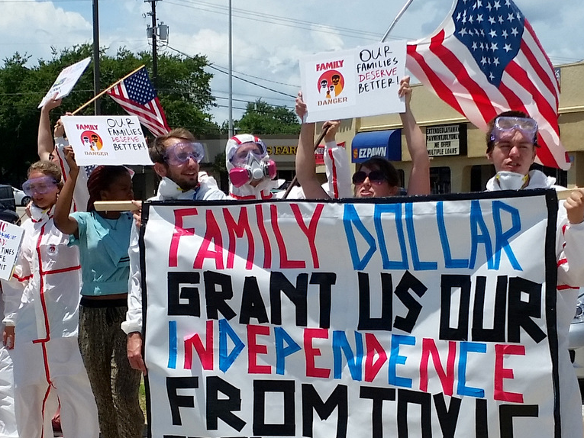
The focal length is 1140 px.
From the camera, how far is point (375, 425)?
16.1ft

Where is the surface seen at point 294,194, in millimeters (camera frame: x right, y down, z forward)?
(12, -124, 5739)

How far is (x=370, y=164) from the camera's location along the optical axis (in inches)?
223

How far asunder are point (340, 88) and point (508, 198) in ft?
5.01

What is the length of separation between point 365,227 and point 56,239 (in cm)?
261

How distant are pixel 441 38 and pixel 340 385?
8.47 feet

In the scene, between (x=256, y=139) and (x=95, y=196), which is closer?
(x=256, y=139)

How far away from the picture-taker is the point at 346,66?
19.5ft

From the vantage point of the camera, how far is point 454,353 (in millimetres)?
4769

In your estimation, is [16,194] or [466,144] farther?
[466,144]

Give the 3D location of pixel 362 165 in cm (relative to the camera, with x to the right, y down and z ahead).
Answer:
(35, -26, 562)

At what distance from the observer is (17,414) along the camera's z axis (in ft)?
23.2

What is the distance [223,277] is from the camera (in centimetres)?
530

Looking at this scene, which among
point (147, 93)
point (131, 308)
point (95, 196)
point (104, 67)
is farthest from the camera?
point (104, 67)

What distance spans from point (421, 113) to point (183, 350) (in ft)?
111

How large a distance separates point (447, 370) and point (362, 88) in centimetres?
174

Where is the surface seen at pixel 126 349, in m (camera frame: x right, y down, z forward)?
(-0.94, 0.74, 6.51)

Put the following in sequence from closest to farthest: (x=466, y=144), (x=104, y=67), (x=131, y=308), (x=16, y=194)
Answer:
(x=131, y=308)
(x=16, y=194)
(x=466, y=144)
(x=104, y=67)

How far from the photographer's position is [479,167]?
37494 millimetres

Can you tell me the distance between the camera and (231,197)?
5.63 m

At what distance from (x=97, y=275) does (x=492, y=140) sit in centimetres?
260

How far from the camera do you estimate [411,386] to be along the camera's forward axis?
4849 mm

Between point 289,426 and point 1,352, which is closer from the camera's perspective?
point 289,426
